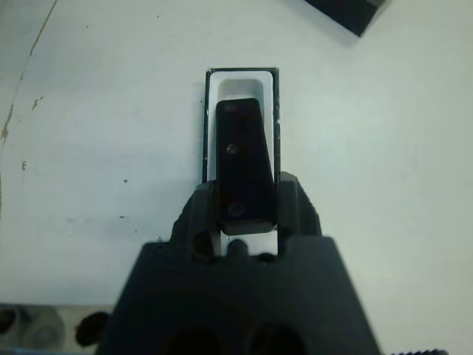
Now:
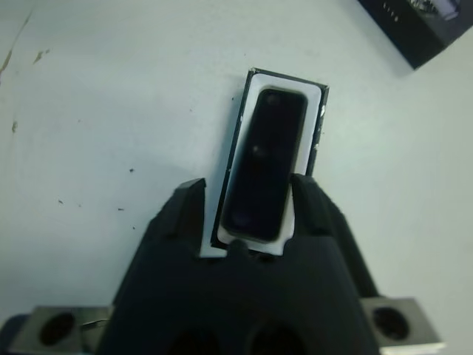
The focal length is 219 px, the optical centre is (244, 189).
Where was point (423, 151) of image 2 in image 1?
[385, 107]
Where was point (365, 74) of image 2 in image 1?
[314, 52]
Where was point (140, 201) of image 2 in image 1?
[135, 206]
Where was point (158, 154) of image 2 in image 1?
[145, 162]
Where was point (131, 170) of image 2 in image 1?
[124, 181]
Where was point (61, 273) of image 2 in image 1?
[78, 282]
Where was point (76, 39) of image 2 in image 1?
[63, 84]
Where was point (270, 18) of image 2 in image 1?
[219, 27]
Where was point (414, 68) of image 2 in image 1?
[358, 35]
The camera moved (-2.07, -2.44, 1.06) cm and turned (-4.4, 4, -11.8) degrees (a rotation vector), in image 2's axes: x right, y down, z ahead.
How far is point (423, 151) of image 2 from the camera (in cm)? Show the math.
Same point in image 1: (385, 107)
Lens distortion: small
Without the rotation = (385, 107) rotated by (4.4, -4, 11.8) degrees = (383, 120)
Shift in x = 383 - 423 = -40 px
Pixels from centre = 383 - 244 = 139 px
Depth = (focal length · move right - pixels from centre · move ahead) / shift = (219 · (-2.07) - 139 · 1.06) / (-40) = (-453.33 - 147.34) / (-40) = -600.67 / (-40) = 15.0 cm
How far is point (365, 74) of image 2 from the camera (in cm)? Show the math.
Same point in image 1: (314, 52)
Lens distortion: small
Without the rotation = (314, 52) rotated by (4.4, -4, 11.8) degrees = (329, 48)
Shift in x = 329 - 365 = -36 px
Pixels from centre = 329 - 244 = 85 px
Depth = (focal length · move right - pixels from centre · move ahead) / shift = (219 · (-2.07) - 85 · 1.06) / (-36) = (-453.33 - 90.1) / (-36) = -543.43 / (-36) = 15.1 cm
